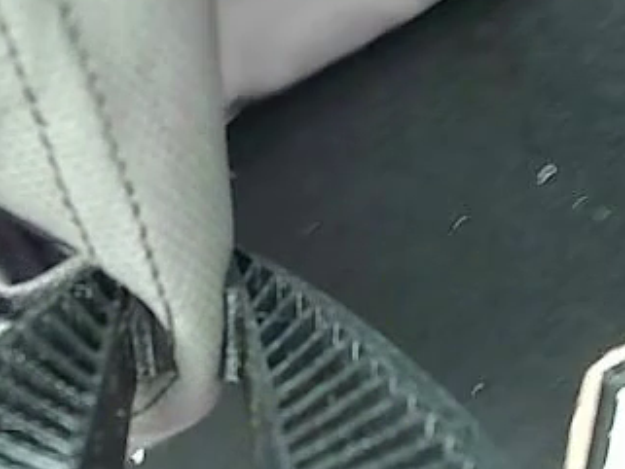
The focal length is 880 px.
| estimated depth of the point at x=294, y=382 | 105 mm. |
| estimated depth of the point at x=248, y=191 | 233 mm. |
| estimated depth of the point at x=602, y=113 | 228 mm. |
| estimated depth of the point at x=501, y=199 | 235 mm. |
| estimated depth of the point at x=71, y=304 | 114 mm. |
| estimated depth of the point at x=464, y=316 | 245 mm. |
| estimated depth of the point at x=538, y=320 | 246 mm. |
| range the point at x=464, y=316 to the point at x=501, y=199 | 34 mm. |
